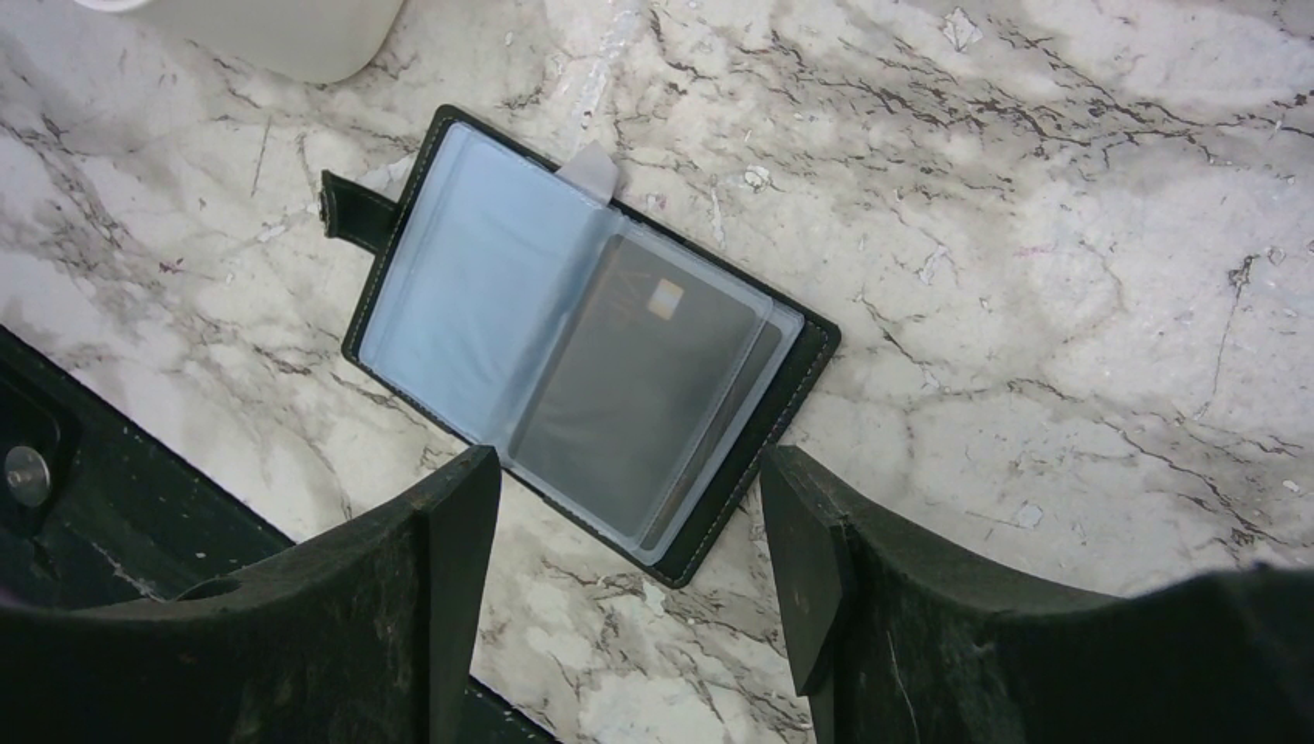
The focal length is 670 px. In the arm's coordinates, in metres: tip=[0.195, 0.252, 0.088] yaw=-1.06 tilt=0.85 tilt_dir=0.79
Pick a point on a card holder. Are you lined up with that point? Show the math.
Card holder: at (567, 334)
Going straight down, the gripper lands at: (702, 420)
Error right in the image ≈ -0.045 m
Error up in the image ≈ 0.028 m
Image right, in the arm's axes = (cos(yaw), sin(yaw)) = (cos(-1.06), sin(-1.06)) = (0.489, -0.872)
Image up, in the arm's axes = (-sin(yaw), cos(yaw)) = (0.872, 0.489)
Move = error right × image right + error up × image up = -0.045 × (0.489, -0.872) + 0.028 × (0.872, 0.489) = (0.002, 0.053) m
New position = tip + move = (0.195, 0.252) + (0.002, 0.053) = (0.197, 0.305) m
Length of the move = √(0.002² + 0.053²) = 0.053 m
Lined up (within 0.02 m)? 0.053 ≥ 0.02, so no
